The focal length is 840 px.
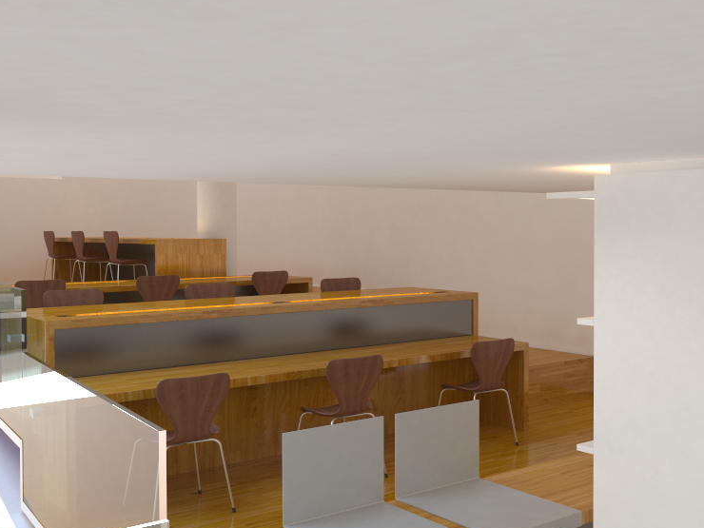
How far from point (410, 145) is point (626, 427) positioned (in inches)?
38.2

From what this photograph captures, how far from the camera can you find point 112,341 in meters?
4.58

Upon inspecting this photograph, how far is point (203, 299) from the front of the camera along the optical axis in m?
5.70

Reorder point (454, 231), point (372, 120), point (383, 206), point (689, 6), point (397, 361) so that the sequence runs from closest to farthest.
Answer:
point (689, 6)
point (372, 120)
point (397, 361)
point (454, 231)
point (383, 206)

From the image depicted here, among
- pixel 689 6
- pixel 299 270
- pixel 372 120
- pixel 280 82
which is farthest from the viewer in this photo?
pixel 299 270

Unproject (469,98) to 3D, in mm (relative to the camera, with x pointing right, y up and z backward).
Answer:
(146, 206, -1049)

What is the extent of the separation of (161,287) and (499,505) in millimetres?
4391

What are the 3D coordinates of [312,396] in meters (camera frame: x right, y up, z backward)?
(-0.25, -0.84, -5.35)

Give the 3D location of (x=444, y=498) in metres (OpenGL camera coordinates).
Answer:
(0.36, -0.91, -3.30)

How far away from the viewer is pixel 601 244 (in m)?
2.14

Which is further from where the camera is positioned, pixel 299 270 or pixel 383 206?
pixel 299 270

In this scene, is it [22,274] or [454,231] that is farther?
[22,274]

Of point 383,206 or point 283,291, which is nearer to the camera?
point 283,291

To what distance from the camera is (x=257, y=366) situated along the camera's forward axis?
4.81 metres

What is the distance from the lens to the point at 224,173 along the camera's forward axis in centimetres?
243

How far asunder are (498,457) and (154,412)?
207 cm

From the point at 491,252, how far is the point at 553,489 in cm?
476

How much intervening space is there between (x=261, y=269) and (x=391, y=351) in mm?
6207

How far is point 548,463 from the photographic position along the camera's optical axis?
3820 millimetres

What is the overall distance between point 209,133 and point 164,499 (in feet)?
5.24

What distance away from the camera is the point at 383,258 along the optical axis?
935cm

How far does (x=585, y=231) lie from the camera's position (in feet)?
23.7

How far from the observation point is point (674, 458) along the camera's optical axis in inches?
78.9
